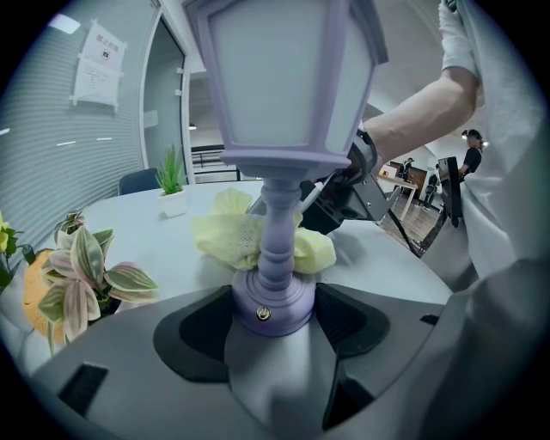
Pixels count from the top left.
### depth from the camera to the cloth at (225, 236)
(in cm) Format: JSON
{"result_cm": 9.6}

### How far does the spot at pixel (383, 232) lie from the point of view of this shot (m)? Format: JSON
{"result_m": 0.215}

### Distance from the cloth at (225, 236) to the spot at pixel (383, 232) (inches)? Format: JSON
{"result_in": 11.2}

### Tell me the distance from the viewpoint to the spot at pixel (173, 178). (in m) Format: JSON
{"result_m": 0.195}

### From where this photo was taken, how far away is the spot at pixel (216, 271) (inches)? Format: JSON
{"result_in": 4.9}

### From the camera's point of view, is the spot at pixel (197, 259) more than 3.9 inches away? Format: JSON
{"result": true}

